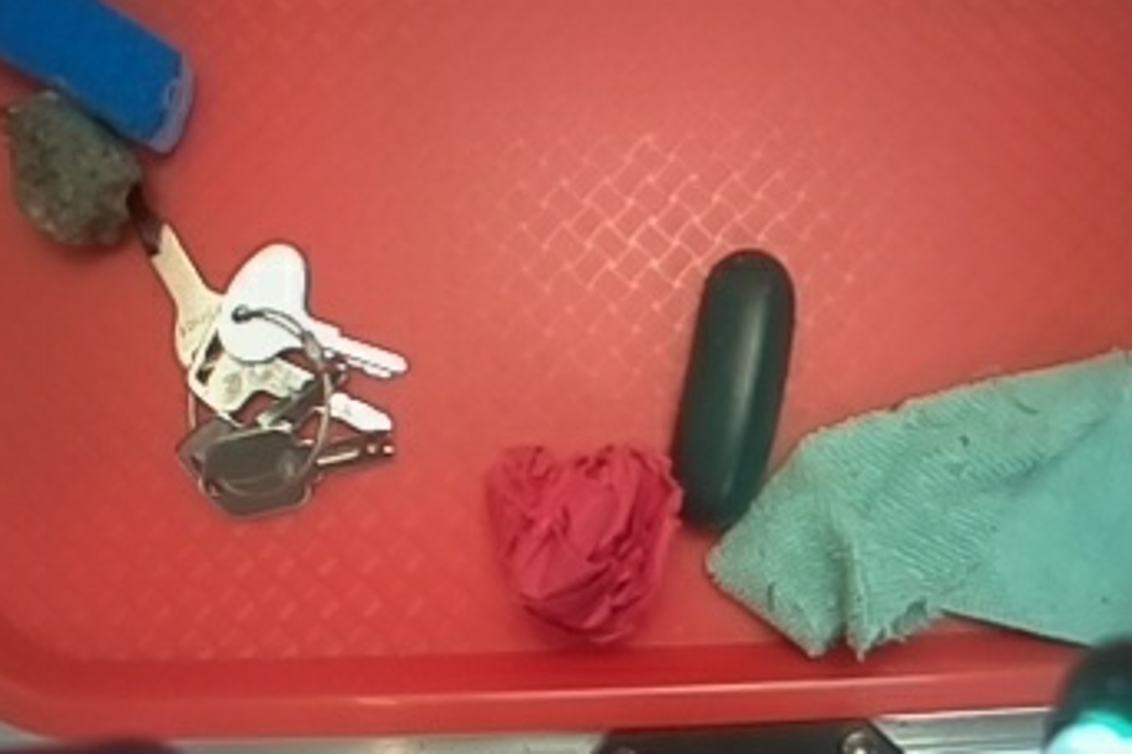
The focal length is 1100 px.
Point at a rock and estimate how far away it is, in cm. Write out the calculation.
Pixel: (74, 167)
Edges: (58, 95), (90, 247)
Span in the image = sqrt((90 - 58)^2 + (247 - 95)^2) = 155 px
Physical span: about 3.9 cm
Distance from the camera = focal length * physical span / span in the image = 1100 * 3.9 / 155 = 27.7 cm
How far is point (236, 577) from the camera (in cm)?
28.4
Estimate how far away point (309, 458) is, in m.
0.282
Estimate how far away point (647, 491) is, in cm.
26.0
